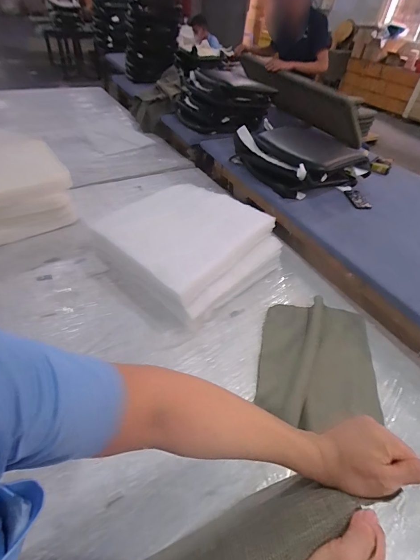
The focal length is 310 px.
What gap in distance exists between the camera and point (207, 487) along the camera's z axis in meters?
0.721

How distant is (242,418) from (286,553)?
12.7 cm

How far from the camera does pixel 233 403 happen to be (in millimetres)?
385

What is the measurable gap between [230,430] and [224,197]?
3.645ft

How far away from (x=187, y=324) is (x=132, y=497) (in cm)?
46.1

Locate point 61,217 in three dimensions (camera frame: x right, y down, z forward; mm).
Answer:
(-604, -255, 1250)

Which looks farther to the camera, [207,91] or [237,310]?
[207,91]

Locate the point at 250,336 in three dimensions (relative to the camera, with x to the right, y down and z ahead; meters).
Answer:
(0.136, 0.186, 1.021)

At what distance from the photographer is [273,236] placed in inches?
48.74

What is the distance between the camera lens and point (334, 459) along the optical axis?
1.259 ft

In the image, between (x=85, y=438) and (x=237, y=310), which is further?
(x=237, y=310)

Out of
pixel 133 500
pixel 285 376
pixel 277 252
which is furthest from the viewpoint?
pixel 277 252

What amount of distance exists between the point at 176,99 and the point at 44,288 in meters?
1.533

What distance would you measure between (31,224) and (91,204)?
0.361 meters

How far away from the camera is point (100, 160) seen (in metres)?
1.811

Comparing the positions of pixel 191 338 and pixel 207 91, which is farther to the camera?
pixel 207 91

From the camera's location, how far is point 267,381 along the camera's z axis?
2.959 ft

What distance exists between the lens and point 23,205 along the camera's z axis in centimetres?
117.5

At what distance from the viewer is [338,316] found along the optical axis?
1.080 meters

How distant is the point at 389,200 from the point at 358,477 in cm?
144.9

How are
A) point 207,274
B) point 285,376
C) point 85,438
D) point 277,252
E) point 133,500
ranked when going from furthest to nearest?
point 277,252 > point 207,274 > point 285,376 > point 133,500 > point 85,438

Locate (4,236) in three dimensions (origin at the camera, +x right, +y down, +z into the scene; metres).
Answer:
(-0.796, -0.169, 1.195)

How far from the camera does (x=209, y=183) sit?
1733mm
